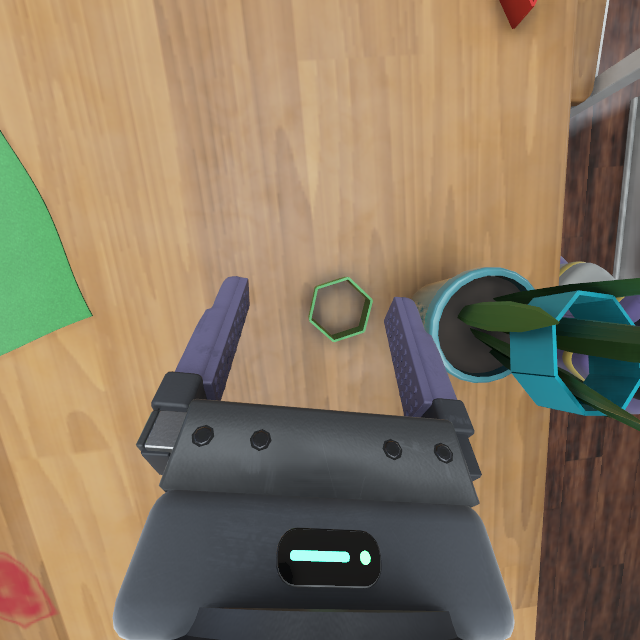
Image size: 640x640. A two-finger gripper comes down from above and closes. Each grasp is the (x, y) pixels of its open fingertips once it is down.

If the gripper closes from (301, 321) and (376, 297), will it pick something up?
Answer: Yes

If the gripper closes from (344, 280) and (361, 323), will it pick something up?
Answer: No

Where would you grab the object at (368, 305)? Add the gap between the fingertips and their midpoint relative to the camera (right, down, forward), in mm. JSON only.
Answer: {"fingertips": [[311, 336], [366, 278]], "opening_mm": 75, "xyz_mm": [18, -11, 255]}

